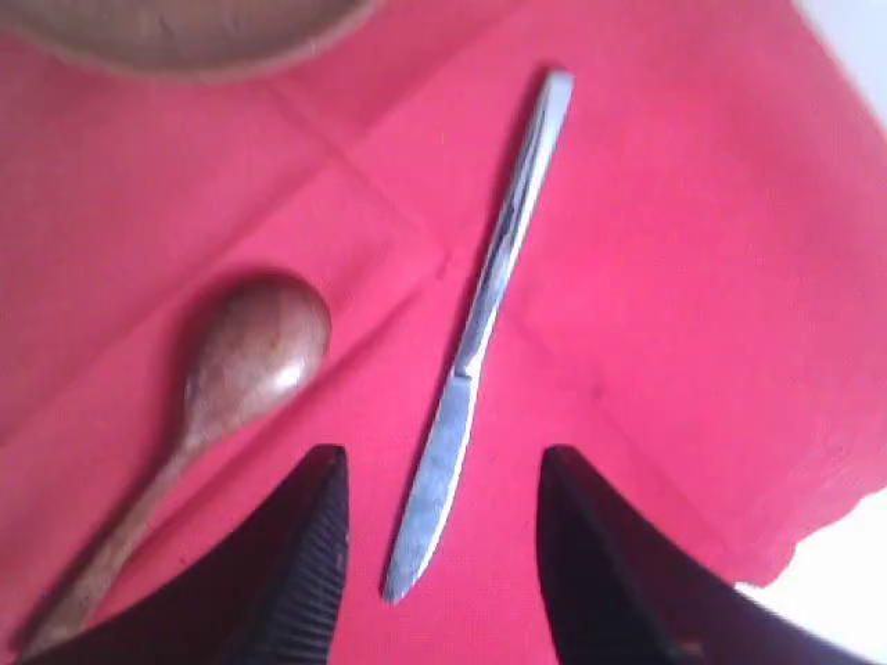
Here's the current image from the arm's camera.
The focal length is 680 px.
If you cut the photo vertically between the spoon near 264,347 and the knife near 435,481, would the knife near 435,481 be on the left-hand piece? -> no
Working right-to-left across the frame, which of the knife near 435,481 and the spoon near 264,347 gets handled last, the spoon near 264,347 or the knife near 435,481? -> the spoon
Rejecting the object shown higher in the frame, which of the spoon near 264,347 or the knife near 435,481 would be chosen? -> the knife
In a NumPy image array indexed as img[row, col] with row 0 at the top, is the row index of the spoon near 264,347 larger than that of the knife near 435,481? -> no
